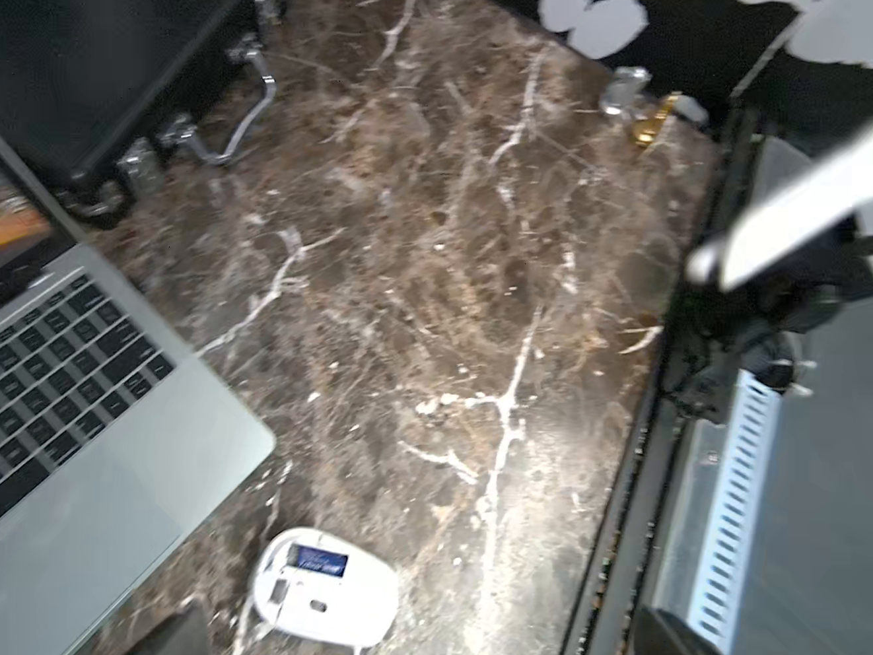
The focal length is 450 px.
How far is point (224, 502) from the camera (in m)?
0.33
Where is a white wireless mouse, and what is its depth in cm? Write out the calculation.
Pixel: (325, 591)
Edge pixels: (257, 565), (395, 614)
Size in pixels = √((395 - 257)² + (614 - 565)²) = 146 px
Actual size ≈ 9.7 cm
Depth = focal length · actual size / size in pixels = 450 · 9.7 / 146 = 29.9 cm
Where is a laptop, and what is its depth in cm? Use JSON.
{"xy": [22, 439], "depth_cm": 30.4}
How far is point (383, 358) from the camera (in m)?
0.38
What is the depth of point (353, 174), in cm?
42.3
